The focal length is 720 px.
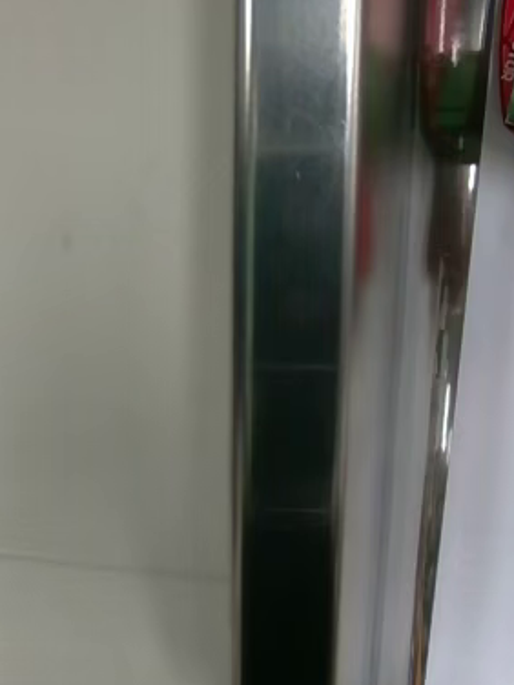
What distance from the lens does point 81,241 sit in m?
0.102

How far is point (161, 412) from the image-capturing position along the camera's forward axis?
4.13 inches

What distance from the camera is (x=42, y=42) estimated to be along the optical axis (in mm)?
98

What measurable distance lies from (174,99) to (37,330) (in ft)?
0.123

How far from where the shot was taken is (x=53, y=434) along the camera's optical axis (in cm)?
10.8

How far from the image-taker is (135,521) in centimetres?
10.9

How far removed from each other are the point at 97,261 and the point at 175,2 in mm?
35

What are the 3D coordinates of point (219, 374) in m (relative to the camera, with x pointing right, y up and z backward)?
(-0.005, -0.005, -0.103)

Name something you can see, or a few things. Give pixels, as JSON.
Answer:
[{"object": "shiny rectangular metal tray", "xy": [292, 261]}]

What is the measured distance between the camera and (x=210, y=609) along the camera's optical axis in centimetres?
11.0

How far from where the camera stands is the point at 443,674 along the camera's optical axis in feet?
0.337

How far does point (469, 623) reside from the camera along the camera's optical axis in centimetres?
10.1

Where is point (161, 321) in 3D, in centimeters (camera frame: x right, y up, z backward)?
(-1.3, 0.3, -10.2)

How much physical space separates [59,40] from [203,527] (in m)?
0.070

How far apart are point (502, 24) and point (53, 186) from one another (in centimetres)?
6.1
